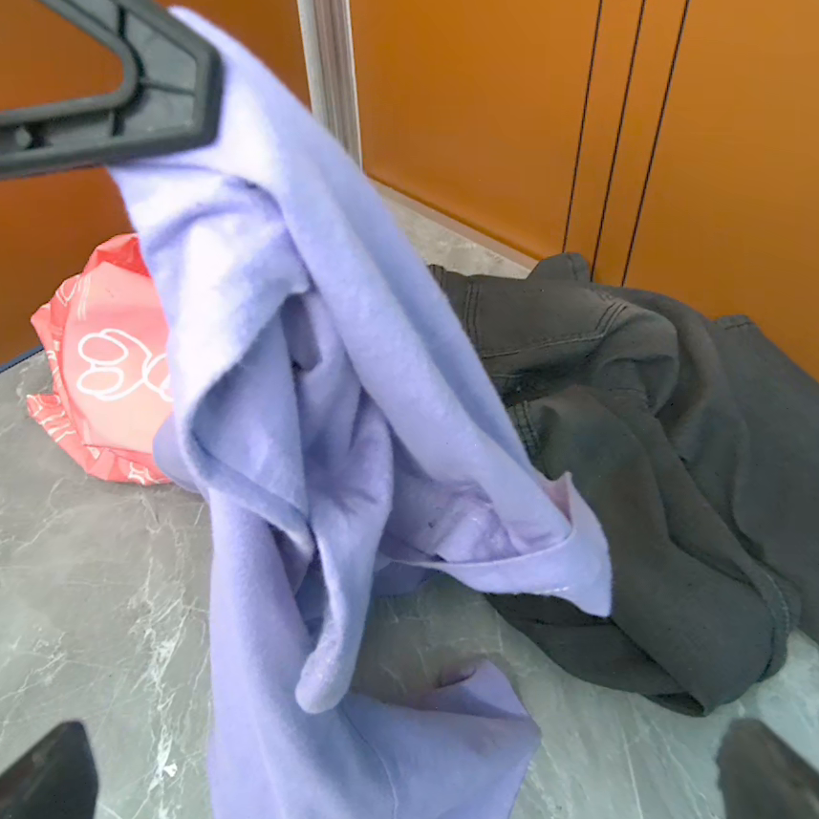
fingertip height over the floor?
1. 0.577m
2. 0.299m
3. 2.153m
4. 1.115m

2. 0.299m

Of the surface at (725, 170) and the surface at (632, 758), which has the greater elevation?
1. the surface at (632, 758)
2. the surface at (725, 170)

2. the surface at (725, 170)

